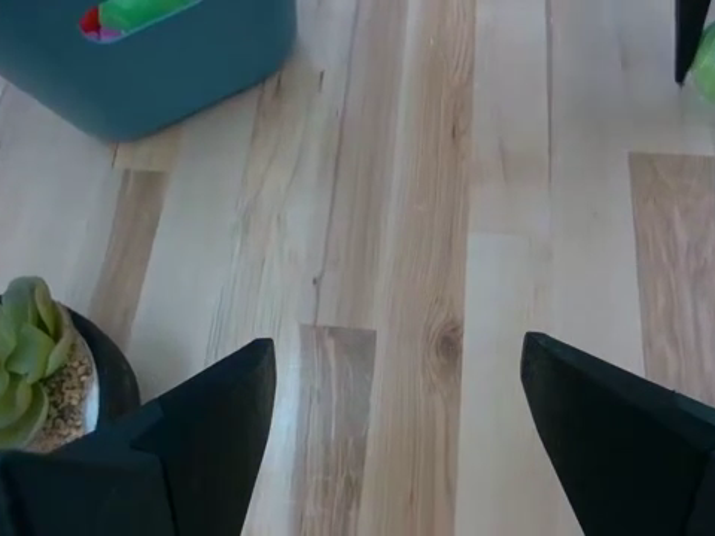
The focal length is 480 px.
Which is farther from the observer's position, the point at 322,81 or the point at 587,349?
the point at 322,81

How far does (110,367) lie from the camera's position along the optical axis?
0.657 feet

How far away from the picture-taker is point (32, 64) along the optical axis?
0.705 ft

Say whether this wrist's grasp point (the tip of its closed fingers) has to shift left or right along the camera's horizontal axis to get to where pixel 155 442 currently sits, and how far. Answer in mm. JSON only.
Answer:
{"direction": "left", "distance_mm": 34}

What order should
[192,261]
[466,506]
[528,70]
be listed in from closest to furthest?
[466,506] → [192,261] → [528,70]

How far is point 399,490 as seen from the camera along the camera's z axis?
0.734 feet

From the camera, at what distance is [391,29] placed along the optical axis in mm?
314

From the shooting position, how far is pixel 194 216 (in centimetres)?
27.7

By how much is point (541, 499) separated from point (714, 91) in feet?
0.760

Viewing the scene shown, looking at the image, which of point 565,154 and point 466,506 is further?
point 565,154

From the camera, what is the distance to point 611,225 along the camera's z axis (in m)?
0.261

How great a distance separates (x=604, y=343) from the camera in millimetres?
241

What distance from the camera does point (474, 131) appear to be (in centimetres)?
28.5

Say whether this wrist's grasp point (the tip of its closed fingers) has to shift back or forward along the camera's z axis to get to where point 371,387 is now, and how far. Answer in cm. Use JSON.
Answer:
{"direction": "forward", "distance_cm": 13.1}

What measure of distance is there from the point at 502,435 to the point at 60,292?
248 mm

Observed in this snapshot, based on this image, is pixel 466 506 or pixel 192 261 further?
pixel 192 261

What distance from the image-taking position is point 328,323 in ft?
0.827

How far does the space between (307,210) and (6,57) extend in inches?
6.05

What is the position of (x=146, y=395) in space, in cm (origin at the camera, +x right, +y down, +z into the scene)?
(-10.9, 6.6, 24.5)

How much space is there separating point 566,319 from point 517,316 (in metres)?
0.025

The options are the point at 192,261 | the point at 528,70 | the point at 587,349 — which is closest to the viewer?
the point at 587,349

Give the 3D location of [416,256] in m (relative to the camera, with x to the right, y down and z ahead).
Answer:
(0.032, -0.006, 0.262)

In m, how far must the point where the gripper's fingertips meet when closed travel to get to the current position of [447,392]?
0.139

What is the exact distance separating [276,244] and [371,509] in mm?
143

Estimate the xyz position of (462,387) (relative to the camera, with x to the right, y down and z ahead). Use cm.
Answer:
(5.2, 5.9, 23.7)

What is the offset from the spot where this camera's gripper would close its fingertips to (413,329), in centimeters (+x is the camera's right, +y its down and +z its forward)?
(2.0, 1.2, 13.9)

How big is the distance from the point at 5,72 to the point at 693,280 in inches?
13.85
